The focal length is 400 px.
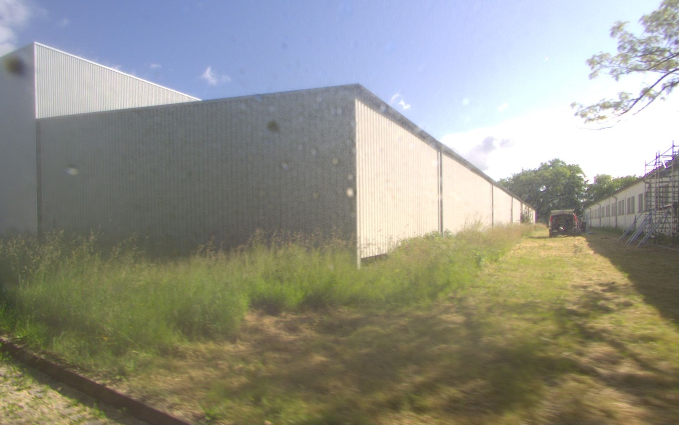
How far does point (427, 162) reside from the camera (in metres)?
14.5

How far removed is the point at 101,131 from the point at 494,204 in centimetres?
2637

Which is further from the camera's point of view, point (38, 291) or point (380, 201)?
point (380, 201)

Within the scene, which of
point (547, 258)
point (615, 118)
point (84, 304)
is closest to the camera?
point (84, 304)

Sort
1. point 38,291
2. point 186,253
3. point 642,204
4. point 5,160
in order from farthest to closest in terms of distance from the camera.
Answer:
point 642,204 → point 5,160 → point 186,253 → point 38,291

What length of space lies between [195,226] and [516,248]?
14598 millimetres

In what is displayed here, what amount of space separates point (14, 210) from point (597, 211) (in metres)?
78.5

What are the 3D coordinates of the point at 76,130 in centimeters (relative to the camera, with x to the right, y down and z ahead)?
(-995, -297, 1474)

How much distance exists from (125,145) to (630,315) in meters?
14.1

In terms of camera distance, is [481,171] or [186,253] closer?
[186,253]

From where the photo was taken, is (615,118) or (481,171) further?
(481,171)

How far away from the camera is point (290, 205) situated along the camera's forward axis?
10.2m

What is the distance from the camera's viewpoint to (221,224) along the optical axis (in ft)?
36.9

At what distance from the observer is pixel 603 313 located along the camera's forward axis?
20.2 feet

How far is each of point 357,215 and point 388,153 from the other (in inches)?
103

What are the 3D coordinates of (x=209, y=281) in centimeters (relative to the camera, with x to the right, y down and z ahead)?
(-176, 90, 533)

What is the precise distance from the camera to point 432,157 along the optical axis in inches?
601

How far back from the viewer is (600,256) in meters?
15.4

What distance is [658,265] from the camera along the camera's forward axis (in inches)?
479

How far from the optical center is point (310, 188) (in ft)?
32.5

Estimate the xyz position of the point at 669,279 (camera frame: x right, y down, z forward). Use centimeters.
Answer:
(758, 149, 957)

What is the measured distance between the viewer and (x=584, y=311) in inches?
247

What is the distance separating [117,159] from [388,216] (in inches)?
376
